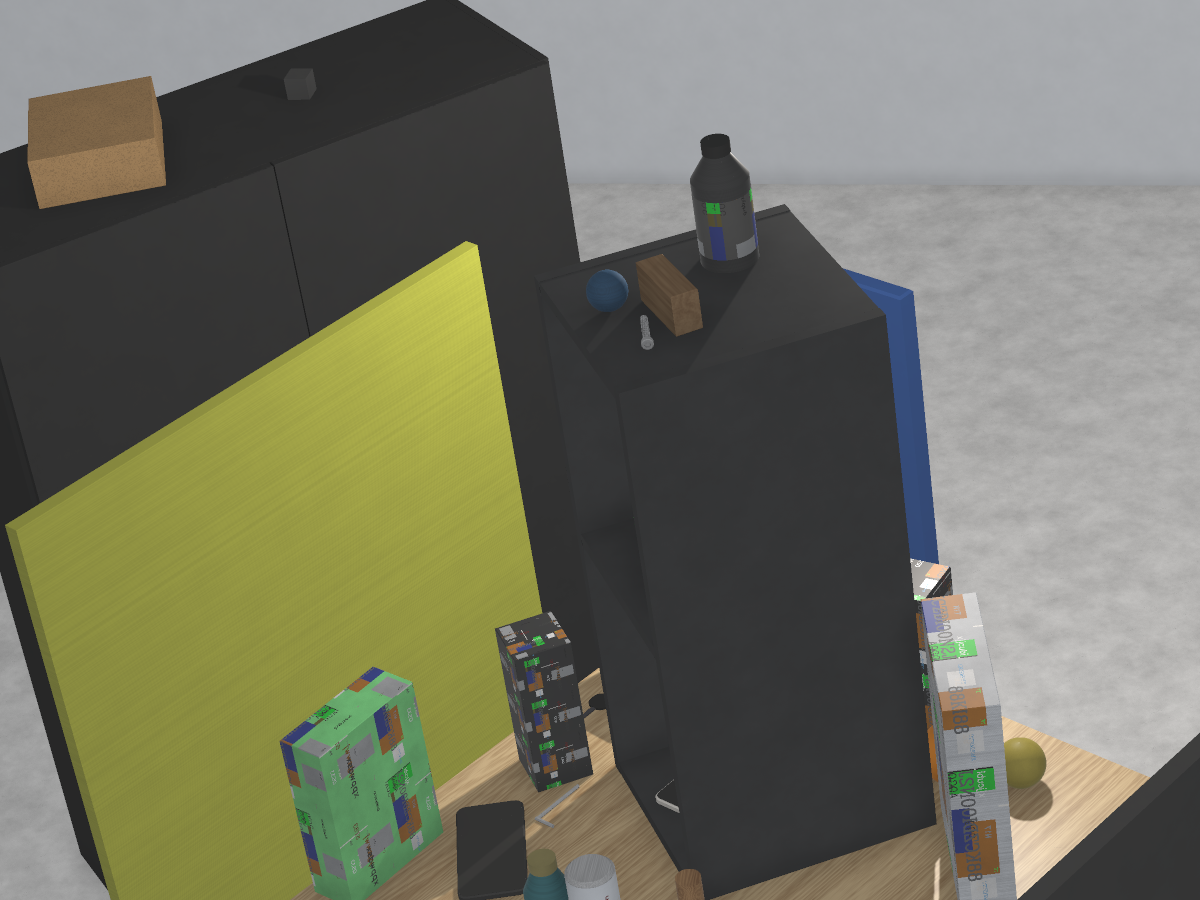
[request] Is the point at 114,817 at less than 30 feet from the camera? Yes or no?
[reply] yes
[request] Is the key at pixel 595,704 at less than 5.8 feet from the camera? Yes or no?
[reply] no
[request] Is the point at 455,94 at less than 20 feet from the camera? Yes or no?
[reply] yes
